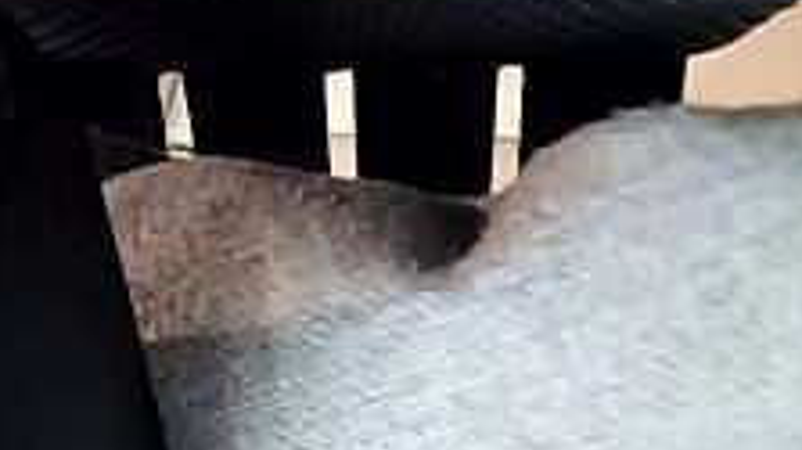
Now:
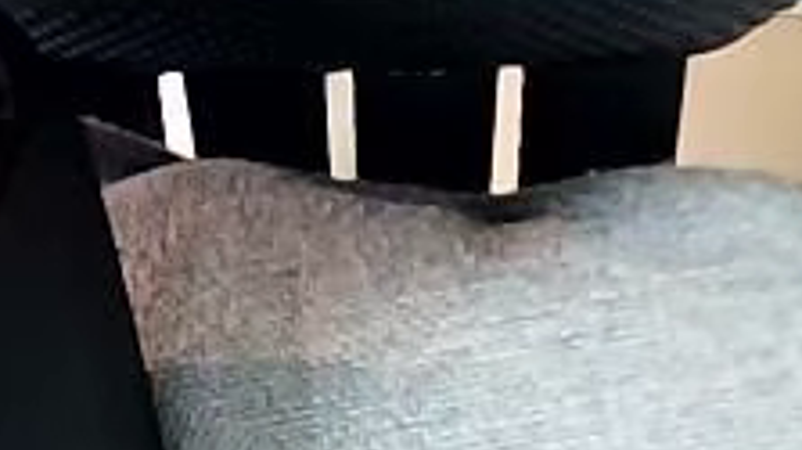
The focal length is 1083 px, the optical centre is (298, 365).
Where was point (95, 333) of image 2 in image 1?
on the gripper
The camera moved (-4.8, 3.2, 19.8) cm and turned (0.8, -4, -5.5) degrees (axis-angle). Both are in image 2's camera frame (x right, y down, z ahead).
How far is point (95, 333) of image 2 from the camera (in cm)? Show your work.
Match in image 1: it moves with the camera, so can't triangulate
Estimated depth ≈ 7.1 cm
